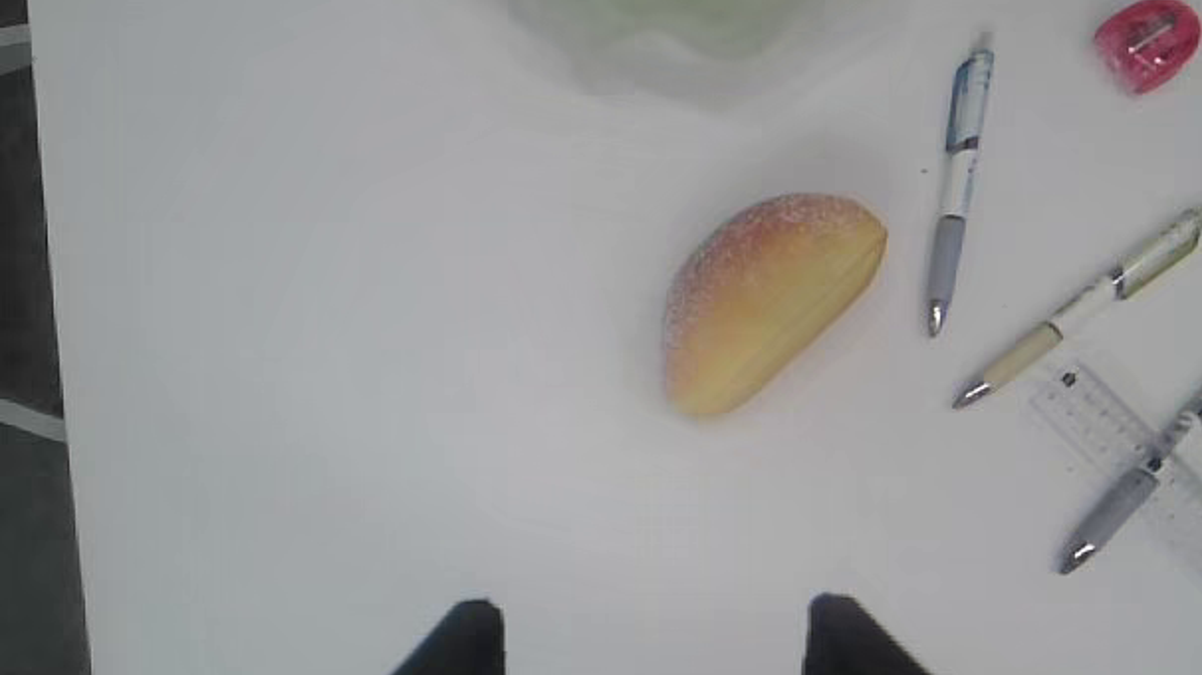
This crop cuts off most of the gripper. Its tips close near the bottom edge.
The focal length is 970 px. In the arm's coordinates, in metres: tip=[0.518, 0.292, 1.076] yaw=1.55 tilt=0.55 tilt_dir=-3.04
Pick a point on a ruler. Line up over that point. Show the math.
Ruler: pixel (1187, 515)
Spot straight below the gripper: (698, 613)
Error right in the picture: about 0.204 m
Error up in the picture: about 0.042 m
Picture right, in the arm's axes = (cos(yaw), sin(yaw)) = (cos(1.55), sin(1.55)) = (0.021, 1.000)
Picture up, in the arm's axes = (-sin(yaw), cos(yaw)) = (-1.000, 0.021)
Move = error right * picture right + error up * picture up = 0.204 * (0.021, 1.000) + 0.042 * (-1.000, 0.021) = (-0.038, 0.205) m
Target = tip + move = (0.518, 0.292) + (-0.038, 0.205) = (0.480, 0.497) m
Length of the move = sqrt((-0.038)^2 + 0.205^2) = 0.208 m
Lined up already (within 0.02 m)? 0.208 >= 0.02, so no
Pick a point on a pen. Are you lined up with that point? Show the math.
Pen: pixel (1175, 245)
Spot straight below the gripper: (698, 613)
Error right in the picture: about 0.209 m
Error up in the picture: about 0.160 m
Picture right, in the arm's axes = (cos(yaw), sin(yaw)) = (cos(1.55), sin(1.55)) = (0.021, 1.000)
Picture up, in the arm's axes = (-sin(yaw), cos(yaw)) = (-1.000, 0.021)
Move = error right * picture right + error up * picture up = 0.209 * (0.021, 1.000) + 0.160 * (-1.000, 0.021) = (-0.156, 0.212) m
Target = tip + move = (0.518, 0.292) + (-0.156, 0.212) = (0.362, 0.504) m
Length of the move = sqrt((-0.156)^2 + 0.212^2) = 0.263 m
Lined up (within 0.02 m)? 0.263 >= 0.02, so no
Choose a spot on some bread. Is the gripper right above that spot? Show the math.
Bread: pixel (796, 257)
Spot straight below the gripper: (698, 613)
Error right in the picture: about 0.041 m
Error up in the picture: about 0.141 m
Picture right, in the arm's axes = (cos(yaw), sin(yaw)) = (cos(1.55), sin(1.55)) = (0.021, 1.000)
Picture up, in the arm's axes = (-sin(yaw), cos(yaw)) = (-1.000, 0.021)
Move = error right * picture right + error up * picture up = 0.041 * (0.021, 1.000) + 0.141 * (-1.000, 0.021) = (-0.140, 0.044) m
Target = tip + move = (0.518, 0.292) + (-0.140, 0.044) = (0.378, 0.336) m
Length of the move = sqrt((-0.140)^2 + 0.044^2) = 0.147 m
Lined up (within 0.02 m)? 0.147 >= 0.02, so no
